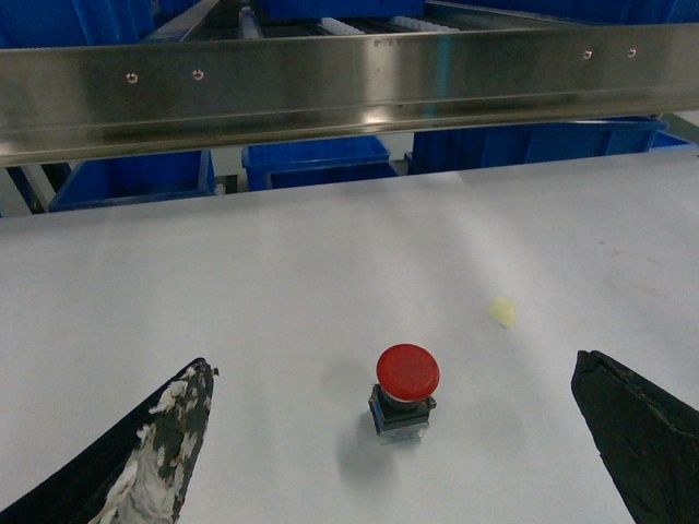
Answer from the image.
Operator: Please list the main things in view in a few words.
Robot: Table, blue bins, metal rail, red-topped object, gripper fingers
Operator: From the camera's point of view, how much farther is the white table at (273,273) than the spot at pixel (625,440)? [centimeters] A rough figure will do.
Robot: ~34 centimetres
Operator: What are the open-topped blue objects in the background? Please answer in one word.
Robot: Bins
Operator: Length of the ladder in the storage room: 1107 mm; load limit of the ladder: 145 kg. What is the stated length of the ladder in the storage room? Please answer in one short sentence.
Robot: The stated length of the ladder is 1107 mm.
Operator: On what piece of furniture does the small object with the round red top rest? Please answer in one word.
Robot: Table
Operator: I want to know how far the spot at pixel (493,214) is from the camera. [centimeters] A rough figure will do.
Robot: ~51 centimetres
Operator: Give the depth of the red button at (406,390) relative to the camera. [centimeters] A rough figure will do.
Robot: ~25 centimetres
